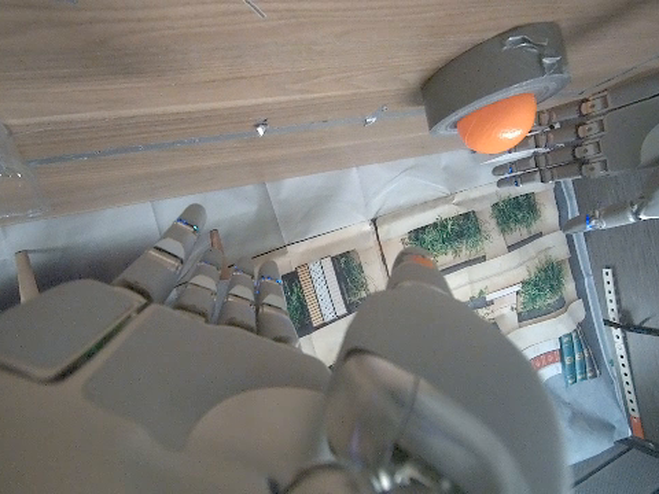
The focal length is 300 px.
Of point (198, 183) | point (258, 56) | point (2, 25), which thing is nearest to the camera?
point (2, 25)

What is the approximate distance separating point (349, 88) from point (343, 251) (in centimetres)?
40.3

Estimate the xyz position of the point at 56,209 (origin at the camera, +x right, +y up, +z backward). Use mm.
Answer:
(-447, 58, -437)

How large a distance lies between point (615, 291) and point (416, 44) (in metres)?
2.164

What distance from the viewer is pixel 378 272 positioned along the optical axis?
29.83 inches

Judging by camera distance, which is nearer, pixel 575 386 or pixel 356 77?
pixel 356 77

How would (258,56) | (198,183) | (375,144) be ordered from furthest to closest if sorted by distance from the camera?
(375,144) > (198,183) > (258,56)

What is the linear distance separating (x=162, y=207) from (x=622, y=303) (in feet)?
7.548

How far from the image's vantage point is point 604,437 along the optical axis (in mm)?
969

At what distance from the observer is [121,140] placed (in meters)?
0.299

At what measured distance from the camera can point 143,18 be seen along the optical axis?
17.3 centimetres

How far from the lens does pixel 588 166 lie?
1.296 ft

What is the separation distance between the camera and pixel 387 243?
0.778 meters

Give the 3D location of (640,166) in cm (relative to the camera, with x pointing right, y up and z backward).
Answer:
(31.4, 7.6, -36.9)

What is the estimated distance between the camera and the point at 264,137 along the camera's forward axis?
0.406 meters

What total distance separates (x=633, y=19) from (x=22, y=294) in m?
0.916

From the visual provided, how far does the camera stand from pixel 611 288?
1.890m

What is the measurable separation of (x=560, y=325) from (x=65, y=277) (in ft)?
4.077

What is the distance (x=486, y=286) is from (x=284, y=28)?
2.742 feet

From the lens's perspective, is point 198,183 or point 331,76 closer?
point 331,76

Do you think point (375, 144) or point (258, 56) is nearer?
point (258, 56)

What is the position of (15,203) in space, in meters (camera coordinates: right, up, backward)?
(-0.314, 0.041, -0.261)

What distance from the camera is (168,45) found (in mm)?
199
